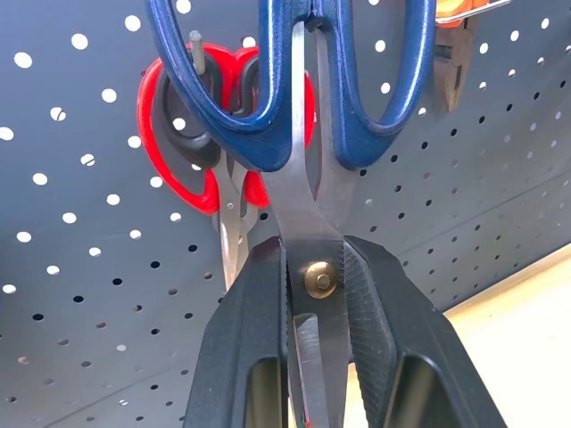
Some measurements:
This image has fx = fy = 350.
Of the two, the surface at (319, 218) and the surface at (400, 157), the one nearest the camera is the surface at (319, 218).
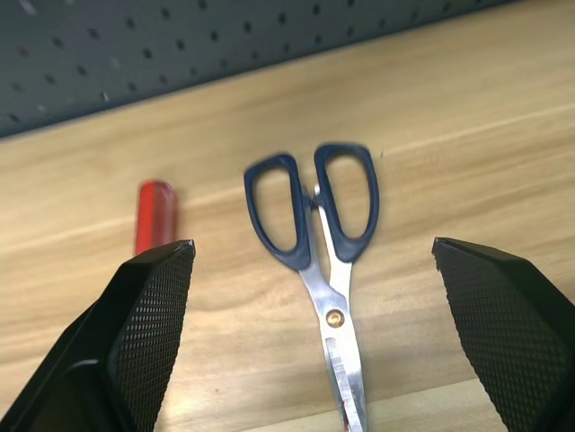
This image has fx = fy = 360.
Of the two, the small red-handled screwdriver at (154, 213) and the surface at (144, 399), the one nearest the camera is the surface at (144, 399).
